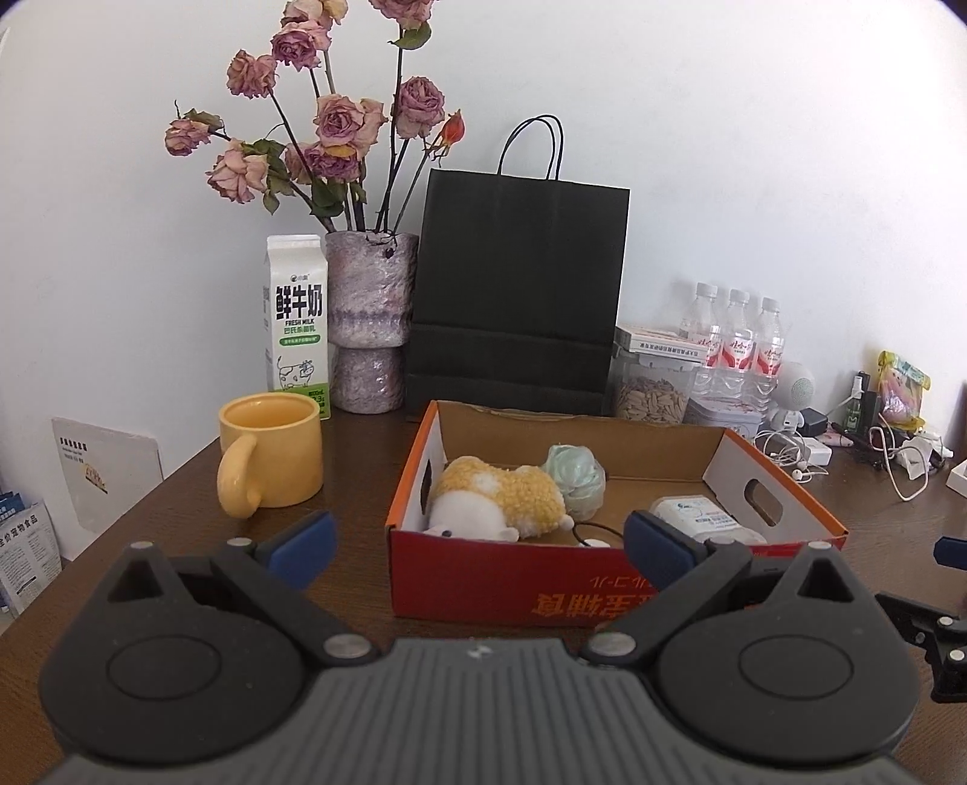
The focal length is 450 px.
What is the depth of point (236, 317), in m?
0.670
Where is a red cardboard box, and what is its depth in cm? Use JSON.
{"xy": [544, 586], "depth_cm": 24.6}
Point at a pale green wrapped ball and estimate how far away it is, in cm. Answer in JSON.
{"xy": [575, 477], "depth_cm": 36.9}
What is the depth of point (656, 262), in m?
0.628
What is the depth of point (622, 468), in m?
0.470
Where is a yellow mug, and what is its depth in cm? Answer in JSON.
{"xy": [272, 453], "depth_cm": 34.1}
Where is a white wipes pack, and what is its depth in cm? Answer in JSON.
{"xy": [695, 514], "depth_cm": 32.3}
